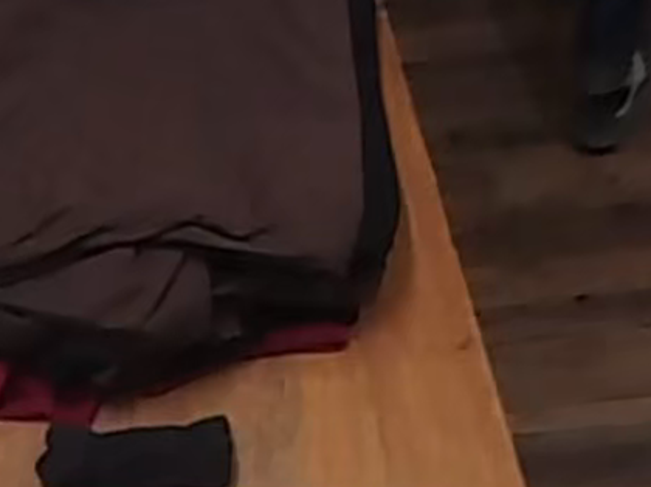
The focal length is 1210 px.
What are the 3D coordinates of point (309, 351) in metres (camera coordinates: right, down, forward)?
(-0.012, 0.077, 0.867)

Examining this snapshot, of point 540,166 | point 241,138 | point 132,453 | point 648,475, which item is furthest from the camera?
point 540,166

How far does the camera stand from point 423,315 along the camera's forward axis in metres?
0.896

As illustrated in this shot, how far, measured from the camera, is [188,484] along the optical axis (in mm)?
799

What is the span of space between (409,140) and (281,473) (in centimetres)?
31.9

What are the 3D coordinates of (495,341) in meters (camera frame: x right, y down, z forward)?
(0.250, 0.145, 1.807)

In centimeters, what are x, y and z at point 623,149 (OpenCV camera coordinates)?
(49.9, -15.8, 205.4)

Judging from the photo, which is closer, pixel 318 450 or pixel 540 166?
pixel 318 450

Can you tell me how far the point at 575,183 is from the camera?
2.004 meters

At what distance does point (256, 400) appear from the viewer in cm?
84.2

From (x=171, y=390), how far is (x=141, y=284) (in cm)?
9.4

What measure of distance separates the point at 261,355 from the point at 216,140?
158 mm

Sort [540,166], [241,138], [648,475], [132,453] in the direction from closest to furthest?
[132,453], [241,138], [648,475], [540,166]

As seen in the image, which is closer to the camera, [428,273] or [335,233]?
[335,233]

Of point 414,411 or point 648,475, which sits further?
point 648,475

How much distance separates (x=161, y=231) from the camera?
78.8 cm

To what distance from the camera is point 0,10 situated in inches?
37.68

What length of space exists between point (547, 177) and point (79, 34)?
3.974 ft

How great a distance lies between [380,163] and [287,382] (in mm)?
216

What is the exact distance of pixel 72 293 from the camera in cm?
77.9

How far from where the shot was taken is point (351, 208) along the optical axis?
0.848m

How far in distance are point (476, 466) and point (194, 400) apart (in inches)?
7.72

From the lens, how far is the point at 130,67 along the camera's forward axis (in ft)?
2.997
